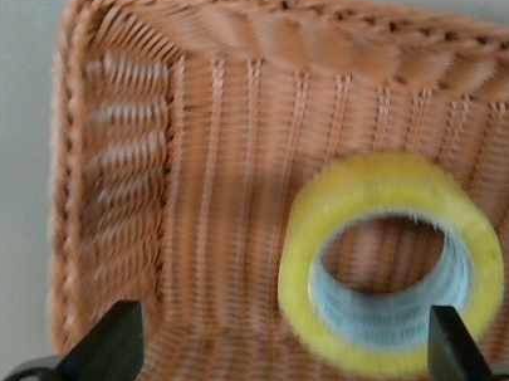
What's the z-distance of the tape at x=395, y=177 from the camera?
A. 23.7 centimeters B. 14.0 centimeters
A
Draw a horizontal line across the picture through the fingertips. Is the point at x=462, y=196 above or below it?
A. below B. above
B
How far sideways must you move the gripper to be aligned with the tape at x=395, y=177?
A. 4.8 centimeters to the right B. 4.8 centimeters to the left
A
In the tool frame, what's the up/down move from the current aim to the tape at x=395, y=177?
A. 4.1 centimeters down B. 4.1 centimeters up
B
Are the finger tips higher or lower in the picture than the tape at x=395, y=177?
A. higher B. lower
B
